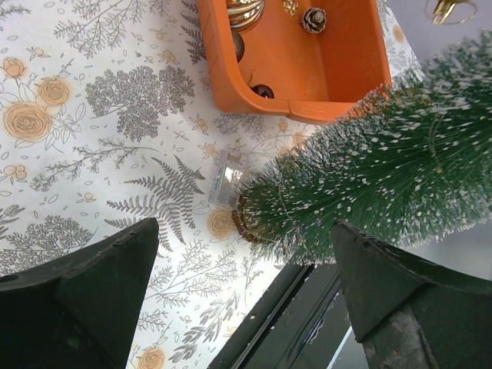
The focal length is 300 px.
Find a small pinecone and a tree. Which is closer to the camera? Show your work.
Small pinecone: at (315, 15), depth ≈ 47.8 cm
Tree: at (400, 168), depth ≈ 16.6 cm
Depths: 16.6 < 47.8
Closer to the camera: tree
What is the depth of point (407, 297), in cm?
7.9
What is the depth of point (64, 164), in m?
0.31
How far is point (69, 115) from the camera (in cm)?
31.7
